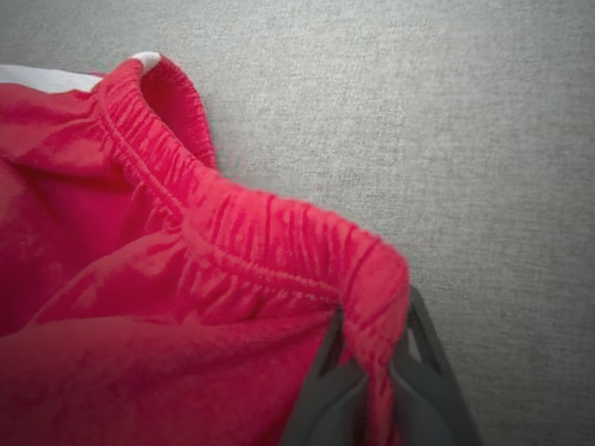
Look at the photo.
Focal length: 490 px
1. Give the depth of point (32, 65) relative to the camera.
31.0 cm, roughly.
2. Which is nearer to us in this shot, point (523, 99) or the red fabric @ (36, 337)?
The red fabric @ (36, 337) sits closer.
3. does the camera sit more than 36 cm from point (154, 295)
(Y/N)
N
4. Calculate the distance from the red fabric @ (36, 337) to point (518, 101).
Close to 17.1 cm.
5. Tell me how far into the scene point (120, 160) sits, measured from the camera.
The camera is 17.5 cm from point (120, 160).
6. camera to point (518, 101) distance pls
Approximately 17.2 cm.
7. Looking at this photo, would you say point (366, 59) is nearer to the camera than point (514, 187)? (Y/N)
N
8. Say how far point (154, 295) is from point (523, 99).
Around 14.3 cm.
